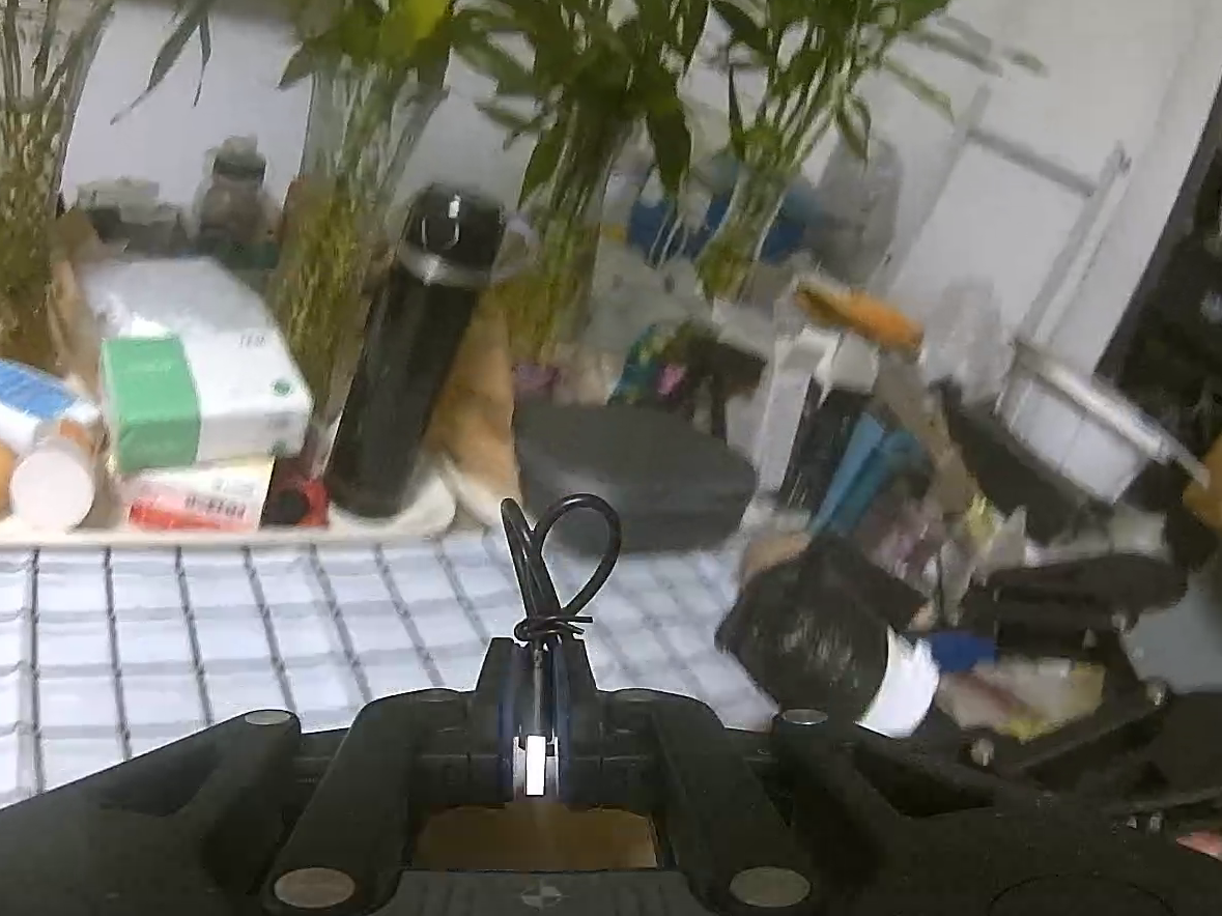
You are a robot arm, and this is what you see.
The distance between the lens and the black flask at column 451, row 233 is 44.5 centimetres.
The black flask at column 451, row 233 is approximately 6.1 centimetres in width.
